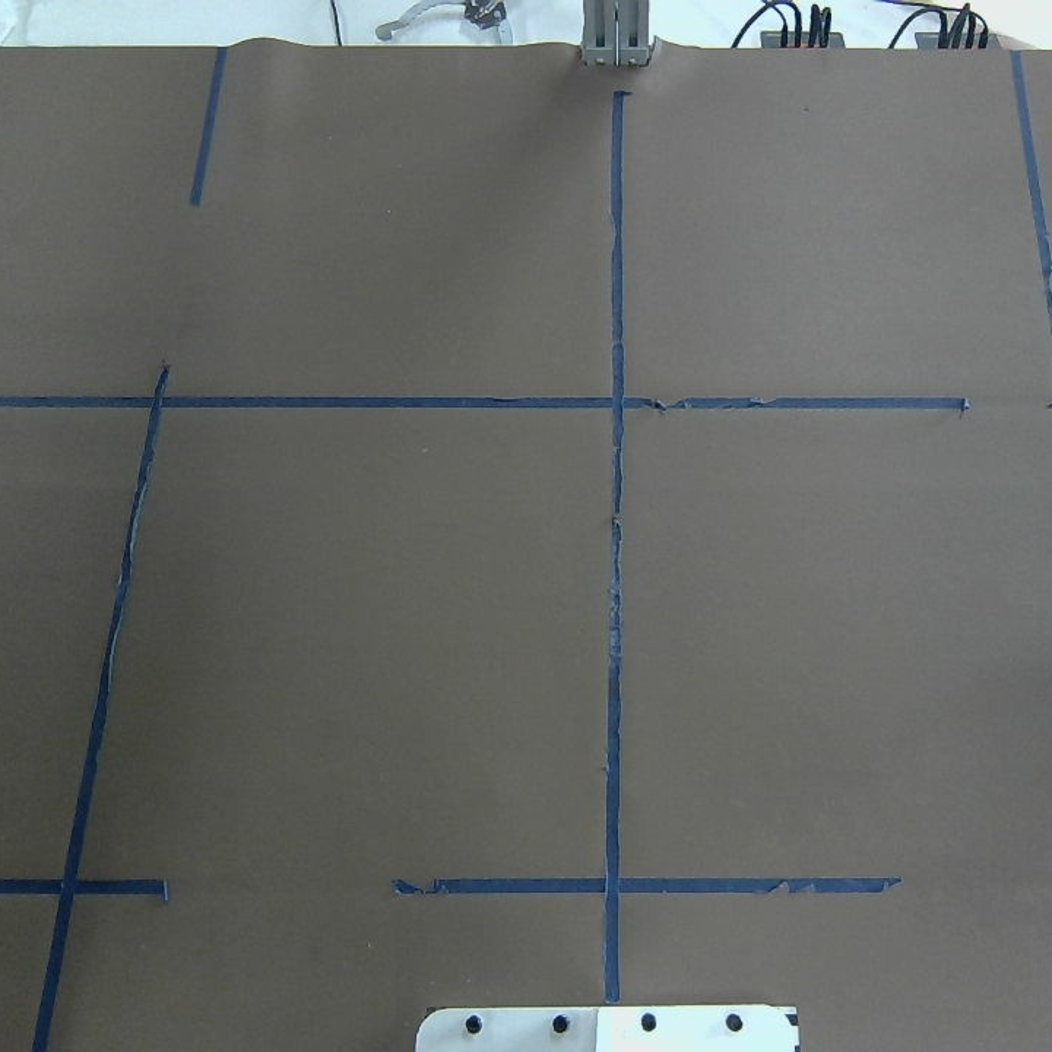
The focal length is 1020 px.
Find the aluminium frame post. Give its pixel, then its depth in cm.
(615, 31), 98.6 cm
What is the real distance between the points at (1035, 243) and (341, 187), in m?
0.662
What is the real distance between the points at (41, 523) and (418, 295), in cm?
37.3
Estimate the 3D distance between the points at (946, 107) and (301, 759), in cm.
85.8
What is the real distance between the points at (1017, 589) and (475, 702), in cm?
45.2
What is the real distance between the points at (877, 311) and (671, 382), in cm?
20.3
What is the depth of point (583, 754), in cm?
78.9
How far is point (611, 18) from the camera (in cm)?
96.7
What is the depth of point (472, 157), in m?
0.990
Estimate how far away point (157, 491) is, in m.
0.861
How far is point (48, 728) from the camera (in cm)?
79.3
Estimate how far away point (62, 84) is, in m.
1.025
